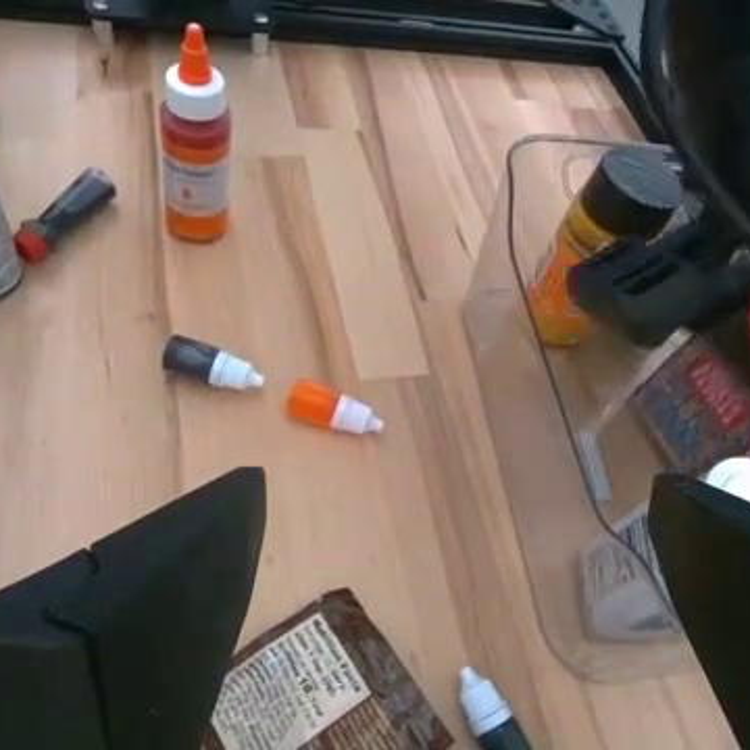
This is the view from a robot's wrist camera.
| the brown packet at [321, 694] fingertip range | 205 mm |
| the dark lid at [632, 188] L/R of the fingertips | right |
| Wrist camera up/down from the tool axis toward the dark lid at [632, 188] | up |
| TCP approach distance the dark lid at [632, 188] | 234 mm |
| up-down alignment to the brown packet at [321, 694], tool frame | down: 162 mm |
